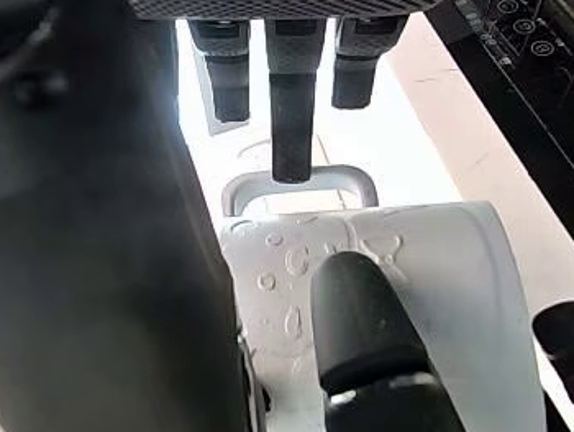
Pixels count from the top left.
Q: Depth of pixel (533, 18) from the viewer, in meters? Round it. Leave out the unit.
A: 0.39
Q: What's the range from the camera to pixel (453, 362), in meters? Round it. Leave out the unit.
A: 0.12
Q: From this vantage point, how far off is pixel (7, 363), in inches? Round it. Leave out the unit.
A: 2
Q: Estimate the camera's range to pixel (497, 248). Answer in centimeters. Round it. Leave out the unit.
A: 12
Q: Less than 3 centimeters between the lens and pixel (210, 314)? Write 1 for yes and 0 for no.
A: 0
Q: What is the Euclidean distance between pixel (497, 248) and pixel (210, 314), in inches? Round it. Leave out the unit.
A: 3
